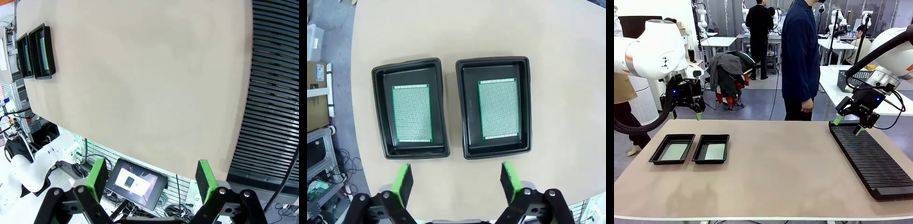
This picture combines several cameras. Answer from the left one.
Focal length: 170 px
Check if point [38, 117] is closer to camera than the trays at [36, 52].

no

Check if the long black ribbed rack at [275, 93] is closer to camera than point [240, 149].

yes

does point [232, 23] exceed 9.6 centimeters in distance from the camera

yes

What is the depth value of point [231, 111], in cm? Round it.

28 centimeters

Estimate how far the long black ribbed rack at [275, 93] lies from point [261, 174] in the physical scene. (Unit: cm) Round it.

16 centimeters

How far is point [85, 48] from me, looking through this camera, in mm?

385 millimeters

